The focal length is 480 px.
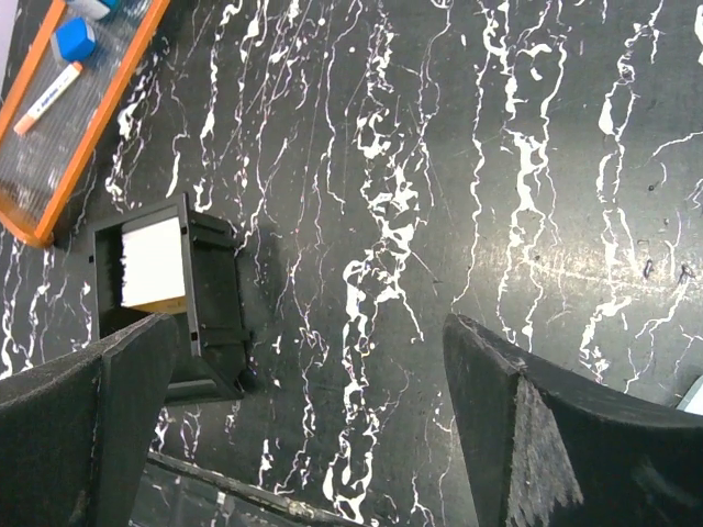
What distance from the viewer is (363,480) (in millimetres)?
391

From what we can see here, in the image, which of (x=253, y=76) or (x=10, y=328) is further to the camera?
(x=10, y=328)

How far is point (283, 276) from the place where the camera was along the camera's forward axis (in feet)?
1.453

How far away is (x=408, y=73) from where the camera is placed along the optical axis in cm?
42.2

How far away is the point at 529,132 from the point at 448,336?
0.287 m

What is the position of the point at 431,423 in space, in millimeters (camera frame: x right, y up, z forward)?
(63, -126, 377)

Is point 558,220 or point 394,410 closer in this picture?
point 558,220

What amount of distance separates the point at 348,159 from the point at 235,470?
12.05 inches

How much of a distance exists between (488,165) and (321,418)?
25.4 cm

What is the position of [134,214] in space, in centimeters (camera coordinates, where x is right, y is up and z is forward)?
(-19.8, 4.5, 42.5)

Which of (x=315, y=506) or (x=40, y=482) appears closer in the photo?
(x=40, y=482)

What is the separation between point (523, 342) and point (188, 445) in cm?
32.9

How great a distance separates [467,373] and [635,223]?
282 mm

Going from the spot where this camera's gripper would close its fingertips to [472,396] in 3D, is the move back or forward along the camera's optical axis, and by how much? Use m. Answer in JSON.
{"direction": "back", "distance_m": 0.029}

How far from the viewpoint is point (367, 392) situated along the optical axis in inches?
15.72

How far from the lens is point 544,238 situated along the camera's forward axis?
1.194 ft

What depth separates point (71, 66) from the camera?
0.557m

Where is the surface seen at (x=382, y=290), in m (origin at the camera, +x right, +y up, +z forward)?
(0.026, -0.023, 0.405)

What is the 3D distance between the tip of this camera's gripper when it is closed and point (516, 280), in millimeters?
259

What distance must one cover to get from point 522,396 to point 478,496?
0.043m

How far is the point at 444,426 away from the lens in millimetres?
373

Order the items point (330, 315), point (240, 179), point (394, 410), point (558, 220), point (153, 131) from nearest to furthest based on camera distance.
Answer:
point (558, 220) < point (394, 410) < point (330, 315) < point (240, 179) < point (153, 131)

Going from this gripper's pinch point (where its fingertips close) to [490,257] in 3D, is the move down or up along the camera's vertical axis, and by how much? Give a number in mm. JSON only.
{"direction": "up", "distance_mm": 24}

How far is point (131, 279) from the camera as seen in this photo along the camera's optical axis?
0.439m

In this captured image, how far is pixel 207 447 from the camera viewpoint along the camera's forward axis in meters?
0.451

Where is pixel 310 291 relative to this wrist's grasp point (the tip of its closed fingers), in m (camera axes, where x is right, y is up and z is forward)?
(-0.023, -0.006, 0.282)

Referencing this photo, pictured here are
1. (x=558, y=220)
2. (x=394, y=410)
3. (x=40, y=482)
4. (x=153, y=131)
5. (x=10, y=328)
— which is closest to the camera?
(x=40, y=482)
